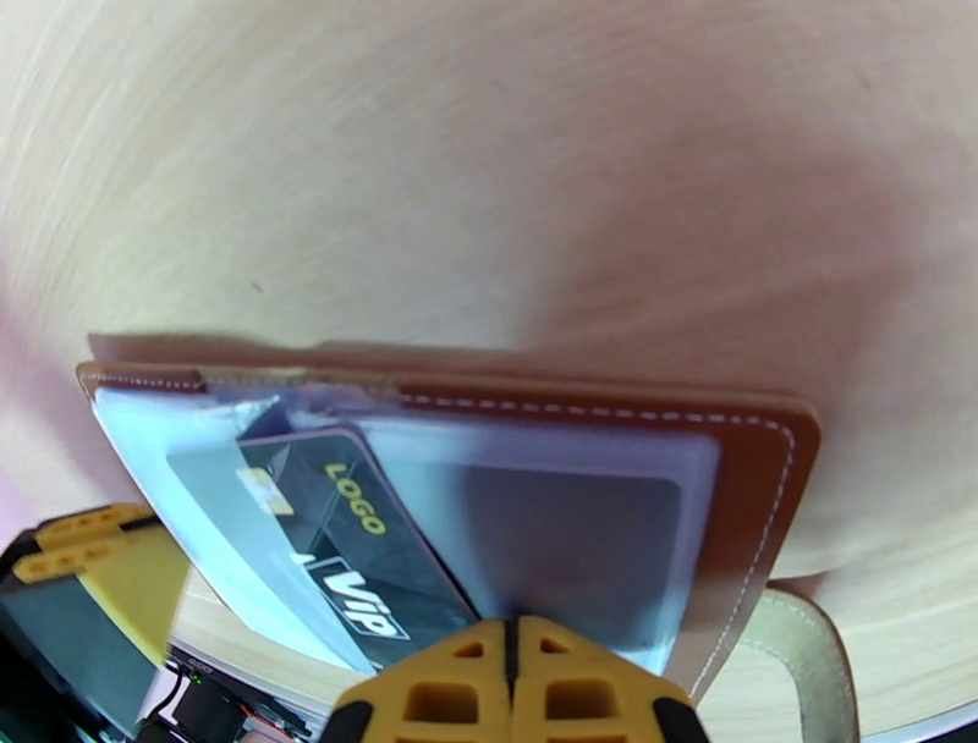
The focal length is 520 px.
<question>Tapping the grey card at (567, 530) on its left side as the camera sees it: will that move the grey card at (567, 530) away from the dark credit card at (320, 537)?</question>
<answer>yes</answer>
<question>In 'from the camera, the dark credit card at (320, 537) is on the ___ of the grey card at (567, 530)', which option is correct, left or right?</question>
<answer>left</answer>
